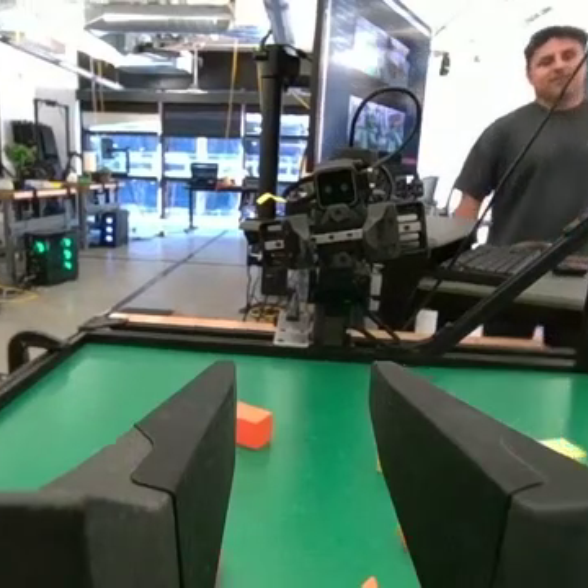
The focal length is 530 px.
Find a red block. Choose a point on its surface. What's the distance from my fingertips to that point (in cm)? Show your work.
Where the fingertips would meet: at (299, 391), depth ≈ 11.0 cm
Red block: at (252, 417), depth ≈ 51.8 cm
Forward = object depth - fingertip depth = 51.8 - 11.0 = 40.8 cm
Right of the fingertips ≈ -0.9 cm
Down from the fingertips ≈ 9.6 cm
Distance = √(forward² + right² + down²) = √(40.8² + (-0.9)² + 9.6²) = 41.9 cm
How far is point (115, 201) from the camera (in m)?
5.812
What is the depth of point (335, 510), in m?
0.431
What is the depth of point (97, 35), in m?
5.467
